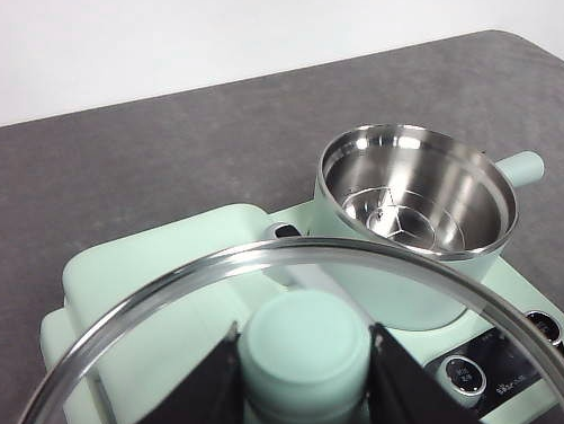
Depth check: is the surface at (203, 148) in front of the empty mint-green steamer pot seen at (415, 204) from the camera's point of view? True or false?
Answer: False
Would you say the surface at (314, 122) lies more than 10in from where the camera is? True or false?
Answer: True
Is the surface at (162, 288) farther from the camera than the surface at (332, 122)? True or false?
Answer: False
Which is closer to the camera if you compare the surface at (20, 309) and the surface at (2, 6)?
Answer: The surface at (20, 309)
